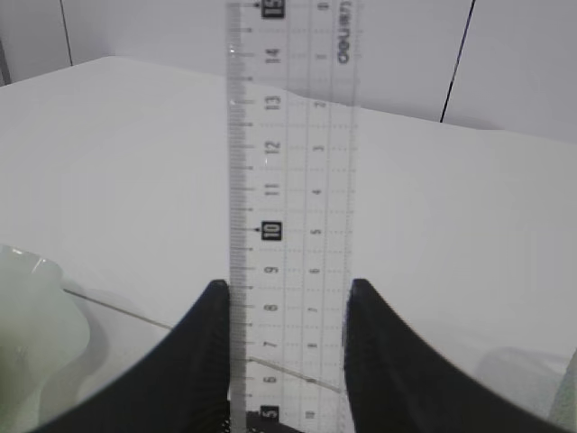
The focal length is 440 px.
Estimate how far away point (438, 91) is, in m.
0.74
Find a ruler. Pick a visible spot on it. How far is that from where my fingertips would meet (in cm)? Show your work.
Where the fingertips would meet: at (285, 292), depth ≈ 12.1 cm
Ruler: at (295, 47), depth ≈ 10.2 cm
Forward = object depth - fingertip depth = 10.2 - 12.1 = -1.9 cm
Right of the fingertips ≈ 0.2 cm
Down from the fingertips ≈ -6.0 cm
Distance = √(forward² + right² + down²) = √((-1.9)² + 0.2² + (-6.0)²) = 6.3 cm
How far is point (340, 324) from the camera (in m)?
0.12
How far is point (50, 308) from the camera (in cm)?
28.3
